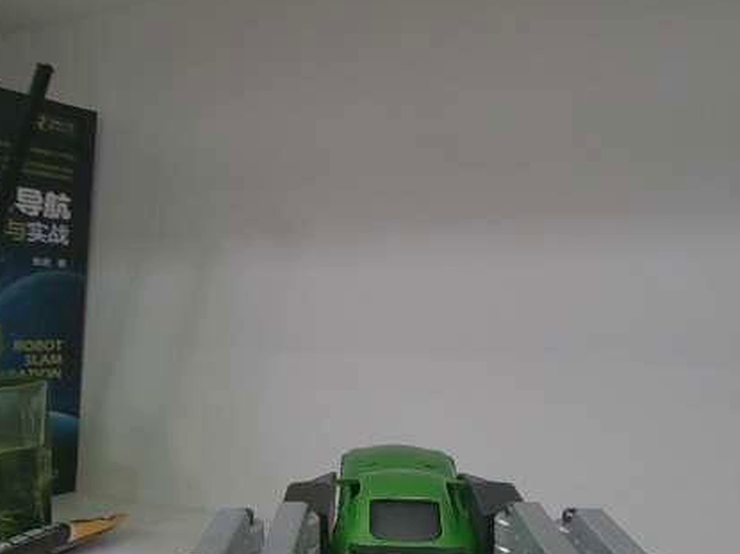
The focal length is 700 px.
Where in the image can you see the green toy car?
(403, 506)

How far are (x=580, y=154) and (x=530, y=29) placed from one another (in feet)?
0.221

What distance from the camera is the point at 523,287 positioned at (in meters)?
0.344

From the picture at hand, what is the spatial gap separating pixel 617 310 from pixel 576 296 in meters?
0.020

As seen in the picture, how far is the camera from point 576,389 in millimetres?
330

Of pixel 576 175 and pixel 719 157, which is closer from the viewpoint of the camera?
pixel 719 157

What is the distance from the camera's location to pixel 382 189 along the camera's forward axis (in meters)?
0.380

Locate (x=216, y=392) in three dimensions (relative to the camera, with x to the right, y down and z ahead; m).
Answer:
(-0.093, 0.071, 0.421)

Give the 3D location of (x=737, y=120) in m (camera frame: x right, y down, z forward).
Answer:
(0.159, -0.068, 0.308)

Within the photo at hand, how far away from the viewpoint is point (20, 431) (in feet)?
1.127

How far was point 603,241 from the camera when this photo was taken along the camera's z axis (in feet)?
1.080

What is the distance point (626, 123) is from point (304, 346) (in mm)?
203

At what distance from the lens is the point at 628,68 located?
0.330m

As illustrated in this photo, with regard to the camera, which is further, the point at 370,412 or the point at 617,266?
the point at 370,412

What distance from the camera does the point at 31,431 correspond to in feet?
1.143

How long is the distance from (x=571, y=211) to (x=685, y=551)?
0.165 meters

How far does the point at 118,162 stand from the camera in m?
0.465

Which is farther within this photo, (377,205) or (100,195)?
(100,195)
